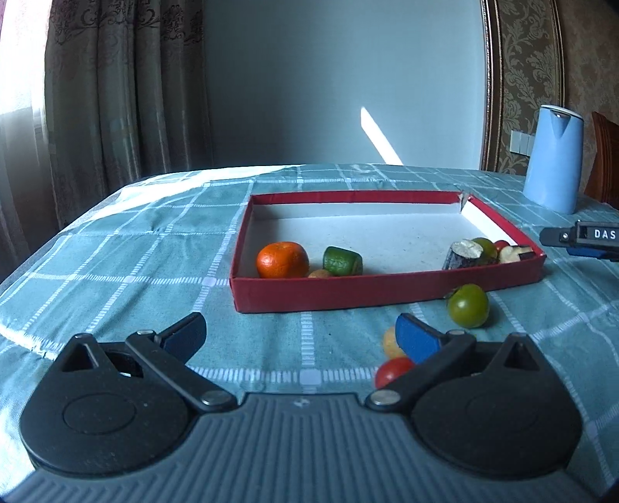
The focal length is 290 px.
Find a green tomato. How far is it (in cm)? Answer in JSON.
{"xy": [467, 306], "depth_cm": 18.5}
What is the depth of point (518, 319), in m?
0.19
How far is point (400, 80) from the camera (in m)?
0.97
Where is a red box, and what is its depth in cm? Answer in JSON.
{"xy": [386, 288], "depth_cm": 21.1}
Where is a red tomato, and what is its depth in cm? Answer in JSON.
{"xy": [390, 372], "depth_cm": 13.9}
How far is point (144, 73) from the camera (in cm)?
76.7
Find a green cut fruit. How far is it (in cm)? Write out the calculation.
Position in the image: (342, 261)
Opposite edges: (322, 261), (362, 261)
Span in pixels = 362 − 322 = 40 px
Real span ≈ 3.3 cm
Distance from the camera = focal length × real span ÷ span in pixels = 290 × 3.3 ÷ 40 = 23.9 cm
